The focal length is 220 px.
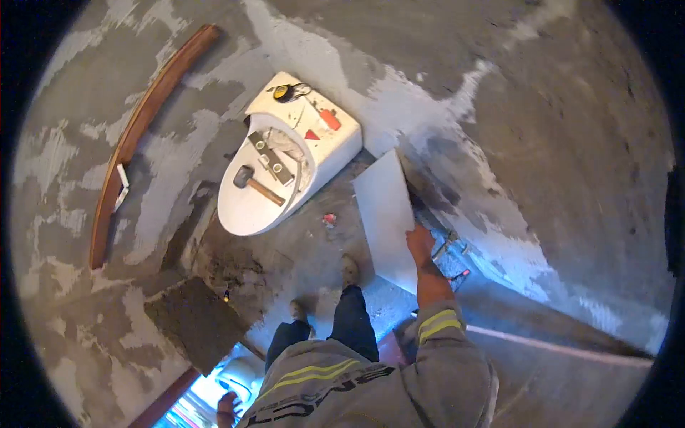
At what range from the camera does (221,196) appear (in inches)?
35.02

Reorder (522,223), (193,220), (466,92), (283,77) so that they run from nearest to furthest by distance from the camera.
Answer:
1. (466,92)
2. (522,223)
3. (283,77)
4. (193,220)

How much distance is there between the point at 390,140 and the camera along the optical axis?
2.559 feet

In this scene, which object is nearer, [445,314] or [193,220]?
[445,314]

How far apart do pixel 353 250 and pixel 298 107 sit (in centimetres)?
87.0

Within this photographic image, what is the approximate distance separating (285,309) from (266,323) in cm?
21.4

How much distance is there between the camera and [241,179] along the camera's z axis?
78.7 cm

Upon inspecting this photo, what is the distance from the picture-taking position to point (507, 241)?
59.4 centimetres

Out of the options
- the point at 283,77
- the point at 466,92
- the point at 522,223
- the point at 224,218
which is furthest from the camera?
the point at 224,218

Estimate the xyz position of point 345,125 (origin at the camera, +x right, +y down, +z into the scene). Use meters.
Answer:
(-0.008, -0.348, 0.744)

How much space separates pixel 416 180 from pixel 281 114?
615 mm

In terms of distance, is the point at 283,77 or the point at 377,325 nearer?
the point at 283,77

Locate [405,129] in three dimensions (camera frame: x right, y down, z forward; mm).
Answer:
(177, -277, 611)

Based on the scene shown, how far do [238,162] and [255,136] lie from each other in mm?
136

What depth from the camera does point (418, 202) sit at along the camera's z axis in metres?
1.093

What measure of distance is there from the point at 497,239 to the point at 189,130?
142.8cm

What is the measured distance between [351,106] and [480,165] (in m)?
0.517

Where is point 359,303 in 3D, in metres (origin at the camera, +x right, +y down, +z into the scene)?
(0.047, 0.328, 0.834)

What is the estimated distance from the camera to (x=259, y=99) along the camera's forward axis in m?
0.747

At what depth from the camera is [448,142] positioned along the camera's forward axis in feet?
1.601

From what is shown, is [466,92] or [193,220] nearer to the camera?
[466,92]

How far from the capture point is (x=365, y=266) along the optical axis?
131.7 cm

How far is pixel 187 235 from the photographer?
4.078 ft
